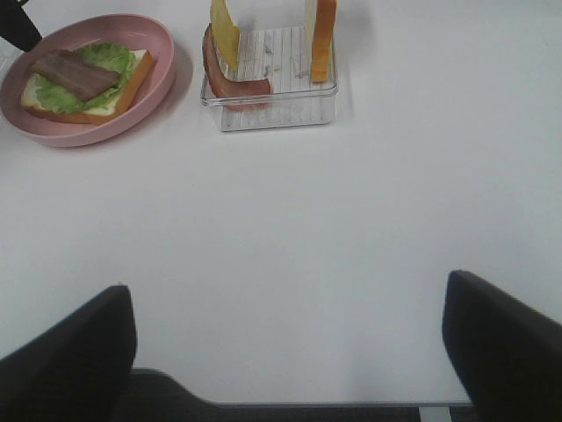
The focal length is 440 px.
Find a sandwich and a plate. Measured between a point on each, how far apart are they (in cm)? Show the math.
Sandwich: at (90, 83), depth ~ 48.1 cm
Plate: at (133, 31), depth ~ 55.7 cm
Difference across the image ~ 8.8 cm
Depth difference = 55.7 - 48.1 = 7.6 cm
Distance = sqrt(difference across the image**2 + depth difference**2) = sqrt(8.8**2 + 7.6**2) = 11.6 cm
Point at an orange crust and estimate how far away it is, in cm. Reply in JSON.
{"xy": [145, 65], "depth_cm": 51.2}
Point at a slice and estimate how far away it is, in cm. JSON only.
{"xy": [317, 56], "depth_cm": 45.5}
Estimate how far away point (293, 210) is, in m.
0.393
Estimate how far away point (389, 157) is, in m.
0.413
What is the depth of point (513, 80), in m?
0.449
